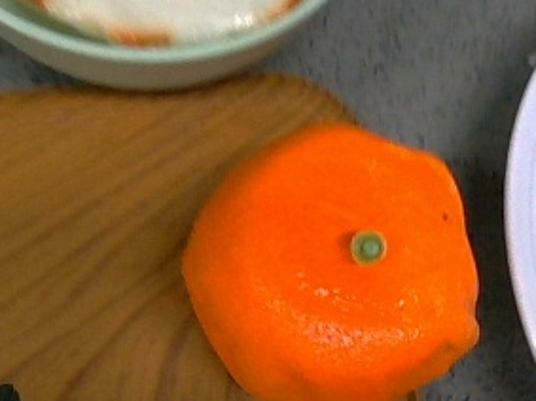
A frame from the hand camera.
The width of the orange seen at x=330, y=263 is sixty-eight millimetres.
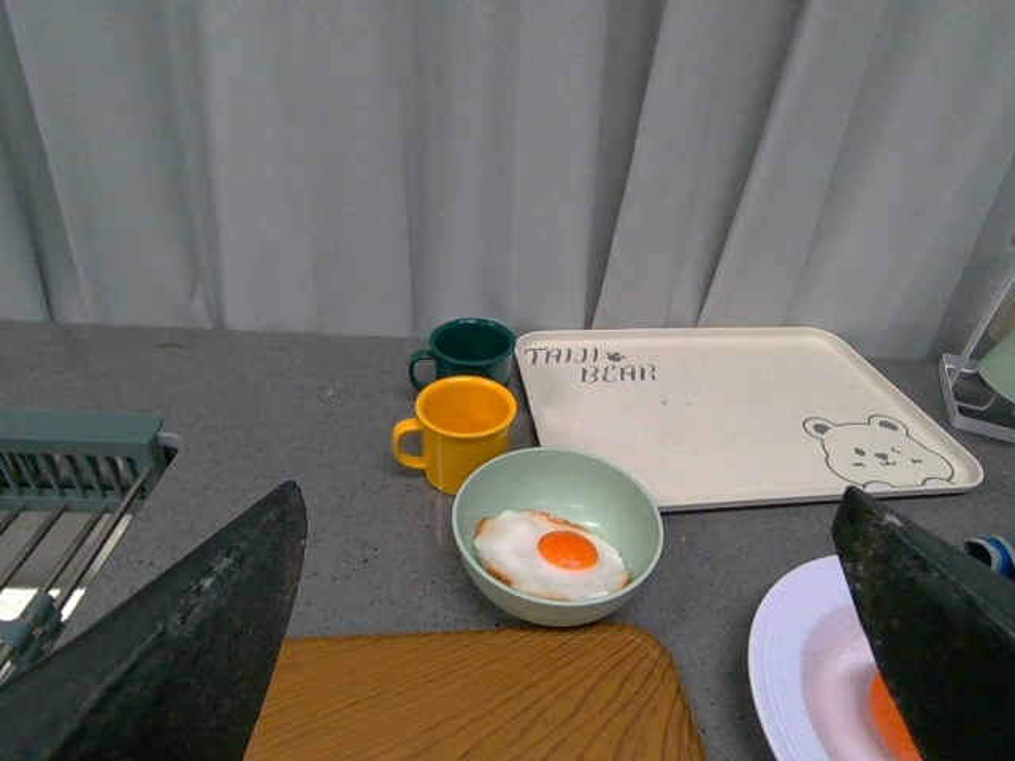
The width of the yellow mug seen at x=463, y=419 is seventy-three millimetres.
